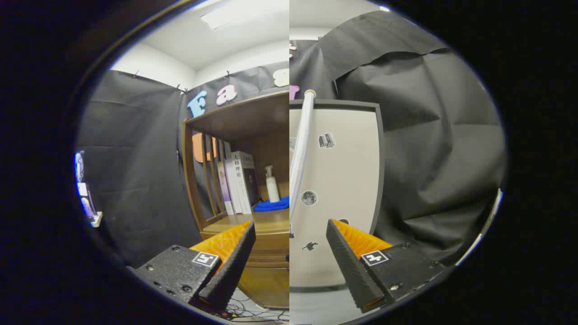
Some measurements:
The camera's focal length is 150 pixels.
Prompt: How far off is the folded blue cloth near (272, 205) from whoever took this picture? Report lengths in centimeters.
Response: Roughly 53.1 cm.

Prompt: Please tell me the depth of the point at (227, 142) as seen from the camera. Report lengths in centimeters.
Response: Roughly 64.6 cm.

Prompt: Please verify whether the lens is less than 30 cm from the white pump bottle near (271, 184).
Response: No.

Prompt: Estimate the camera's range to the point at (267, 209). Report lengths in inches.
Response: Roughly 20.4 in.

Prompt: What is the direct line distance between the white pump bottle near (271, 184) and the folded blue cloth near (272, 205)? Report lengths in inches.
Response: Roughly 4.6 in.

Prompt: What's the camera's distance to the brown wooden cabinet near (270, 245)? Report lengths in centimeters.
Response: Roughly 29.6 cm.

